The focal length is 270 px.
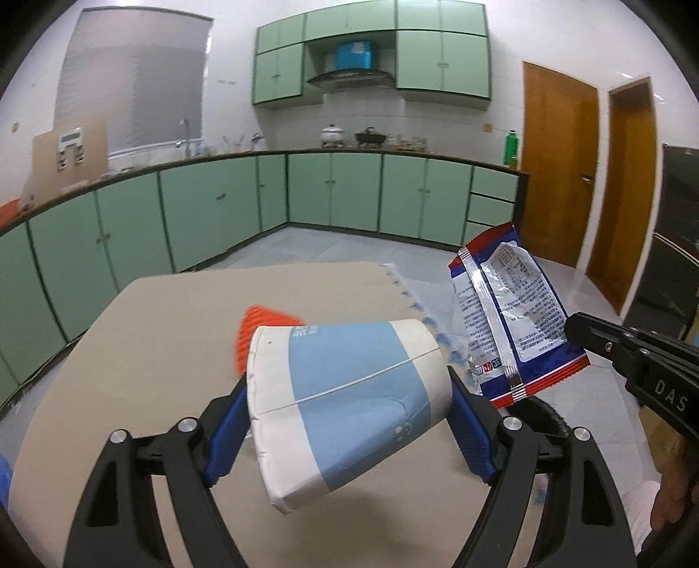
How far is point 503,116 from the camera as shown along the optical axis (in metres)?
1.725

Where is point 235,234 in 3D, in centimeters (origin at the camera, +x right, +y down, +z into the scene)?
(-89.1, -48.8, 190.5)

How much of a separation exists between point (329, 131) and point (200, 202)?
137.2 centimetres

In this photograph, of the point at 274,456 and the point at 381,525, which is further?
the point at 381,525

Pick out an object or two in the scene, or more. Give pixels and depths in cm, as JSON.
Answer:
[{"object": "beige table", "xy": [175, 332], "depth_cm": 30.3}]

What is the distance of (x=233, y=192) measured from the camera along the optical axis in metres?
1.757

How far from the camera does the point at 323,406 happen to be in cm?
8.4

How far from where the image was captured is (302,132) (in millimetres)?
2506

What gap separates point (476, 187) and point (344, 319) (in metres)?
1.909

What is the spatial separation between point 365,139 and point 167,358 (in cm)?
236.0

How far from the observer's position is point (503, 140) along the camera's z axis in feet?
6.037

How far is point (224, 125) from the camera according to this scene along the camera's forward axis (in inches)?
75.83

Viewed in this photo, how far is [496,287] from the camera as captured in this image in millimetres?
181

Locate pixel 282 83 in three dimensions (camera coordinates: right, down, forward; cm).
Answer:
(-66.1, -208.2, 192.0)

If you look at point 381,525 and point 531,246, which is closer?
point 381,525

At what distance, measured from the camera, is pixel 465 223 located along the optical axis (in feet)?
6.271

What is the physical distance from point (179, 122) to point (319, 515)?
8.121 feet

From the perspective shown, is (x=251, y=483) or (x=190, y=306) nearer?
(x=251, y=483)
